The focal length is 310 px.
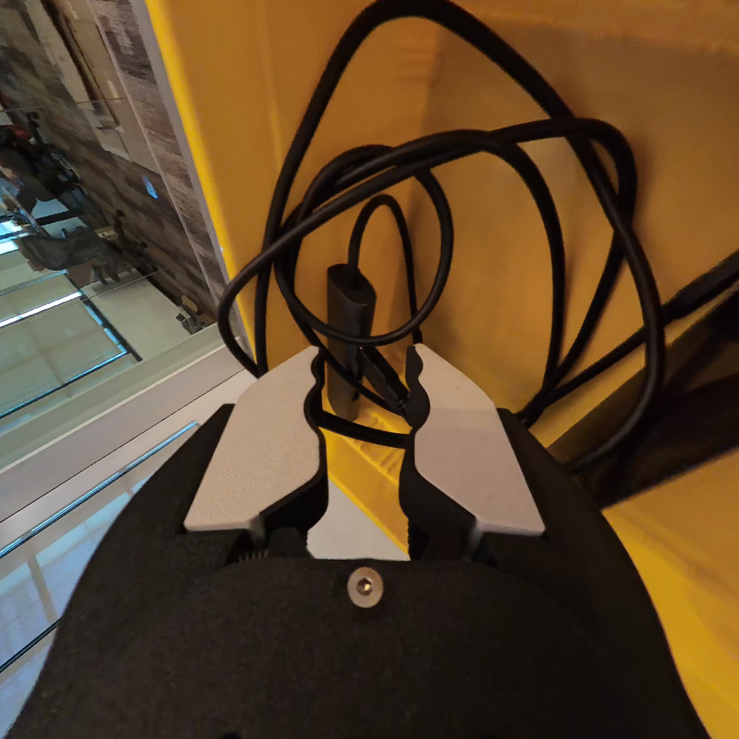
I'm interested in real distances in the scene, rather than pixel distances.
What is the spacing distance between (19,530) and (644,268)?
3643 mm

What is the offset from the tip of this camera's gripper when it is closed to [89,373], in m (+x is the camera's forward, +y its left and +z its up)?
(3.191, 3.015, -0.052)

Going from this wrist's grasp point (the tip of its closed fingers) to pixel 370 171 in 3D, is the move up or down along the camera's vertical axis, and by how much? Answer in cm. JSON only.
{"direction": "up", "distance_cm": 5.5}

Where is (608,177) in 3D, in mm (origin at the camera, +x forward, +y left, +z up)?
(104, -80, 64)

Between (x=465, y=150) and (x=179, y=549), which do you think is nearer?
(x=179, y=549)

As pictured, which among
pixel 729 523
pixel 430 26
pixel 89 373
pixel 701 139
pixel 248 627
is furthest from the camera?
pixel 89 373

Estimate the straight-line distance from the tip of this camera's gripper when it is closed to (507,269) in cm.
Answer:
7.9

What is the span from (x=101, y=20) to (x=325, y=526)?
320.8 centimetres

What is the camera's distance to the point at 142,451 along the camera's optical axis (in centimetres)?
270.3

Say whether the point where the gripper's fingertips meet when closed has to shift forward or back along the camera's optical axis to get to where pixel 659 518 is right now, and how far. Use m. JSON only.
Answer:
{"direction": "forward", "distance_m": 0.025}

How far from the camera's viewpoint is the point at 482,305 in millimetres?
169

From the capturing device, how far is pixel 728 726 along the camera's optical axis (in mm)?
135

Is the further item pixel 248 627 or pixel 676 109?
pixel 676 109

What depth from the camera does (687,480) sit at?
0.487 ft

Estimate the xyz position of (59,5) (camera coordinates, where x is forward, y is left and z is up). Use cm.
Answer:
(173.8, 173.6, 203.8)

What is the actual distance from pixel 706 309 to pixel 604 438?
0.186ft

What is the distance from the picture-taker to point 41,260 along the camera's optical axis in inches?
117.79

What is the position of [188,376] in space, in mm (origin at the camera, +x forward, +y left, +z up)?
(2866, 1671, -66)

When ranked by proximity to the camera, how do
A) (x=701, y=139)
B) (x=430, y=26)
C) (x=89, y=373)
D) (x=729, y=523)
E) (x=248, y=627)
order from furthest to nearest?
(x=89, y=373), (x=729, y=523), (x=430, y=26), (x=701, y=139), (x=248, y=627)

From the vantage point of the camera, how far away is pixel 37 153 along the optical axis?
3.677 meters

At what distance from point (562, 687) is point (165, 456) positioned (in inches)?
131.67

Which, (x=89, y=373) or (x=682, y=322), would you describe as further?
(x=89, y=373)

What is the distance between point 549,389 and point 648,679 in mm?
131

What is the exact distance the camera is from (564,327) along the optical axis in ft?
0.481

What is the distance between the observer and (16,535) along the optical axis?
226.0 centimetres

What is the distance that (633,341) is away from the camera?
0.124 metres

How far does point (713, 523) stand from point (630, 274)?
5.28 inches
